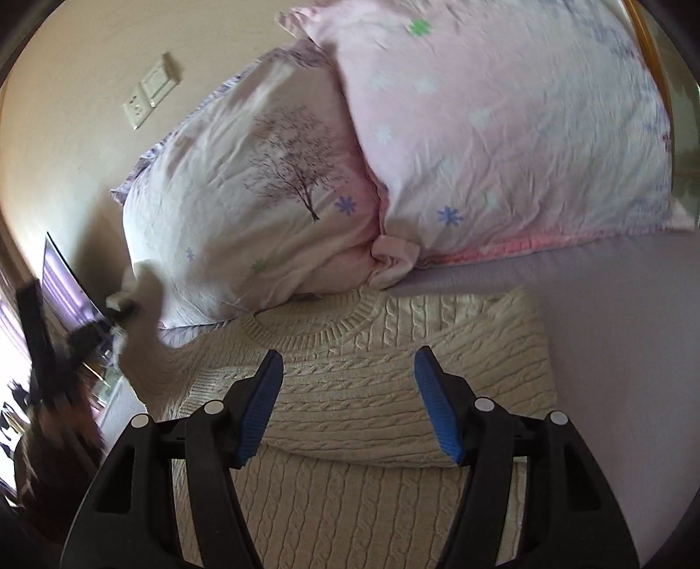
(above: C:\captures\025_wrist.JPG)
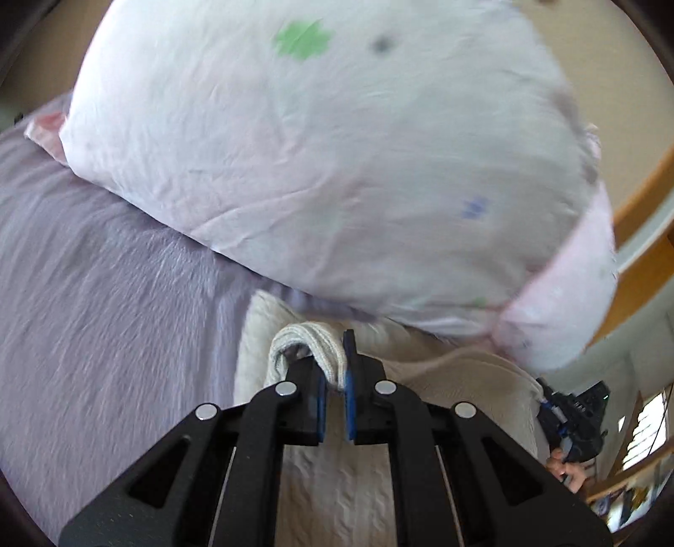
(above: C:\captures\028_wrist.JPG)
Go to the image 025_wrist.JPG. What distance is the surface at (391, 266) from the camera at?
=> 11.6 inches
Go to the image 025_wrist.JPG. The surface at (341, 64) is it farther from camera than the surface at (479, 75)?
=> Yes
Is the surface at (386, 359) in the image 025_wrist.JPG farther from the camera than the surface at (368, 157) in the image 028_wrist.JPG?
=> Yes
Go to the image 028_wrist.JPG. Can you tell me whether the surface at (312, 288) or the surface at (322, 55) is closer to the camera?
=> The surface at (322, 55)
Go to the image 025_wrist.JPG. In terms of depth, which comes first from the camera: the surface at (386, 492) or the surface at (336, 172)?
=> The surface at (386, 492)
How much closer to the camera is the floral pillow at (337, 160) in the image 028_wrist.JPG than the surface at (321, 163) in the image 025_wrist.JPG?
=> 5.1 inches
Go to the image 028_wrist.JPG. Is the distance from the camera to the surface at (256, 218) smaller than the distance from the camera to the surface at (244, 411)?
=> No
